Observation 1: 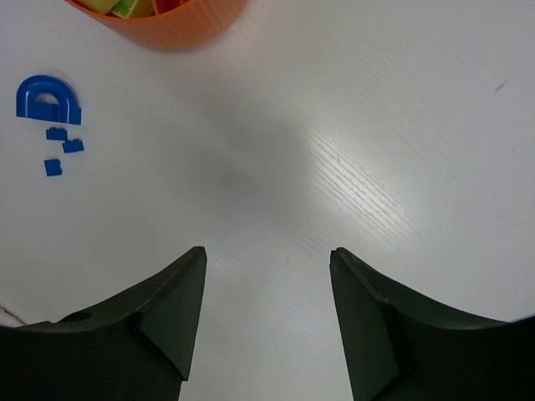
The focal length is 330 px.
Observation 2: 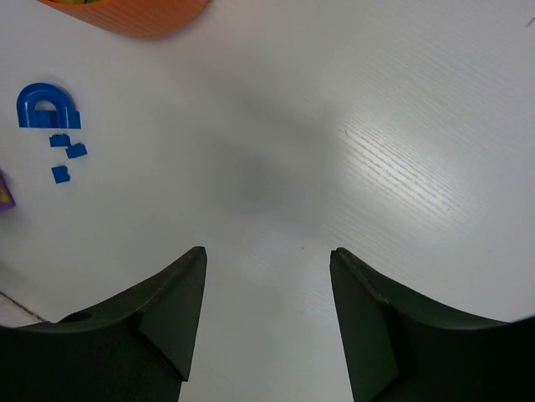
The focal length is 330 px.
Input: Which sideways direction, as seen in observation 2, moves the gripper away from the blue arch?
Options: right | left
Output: right
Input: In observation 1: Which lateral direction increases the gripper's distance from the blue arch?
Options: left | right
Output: right
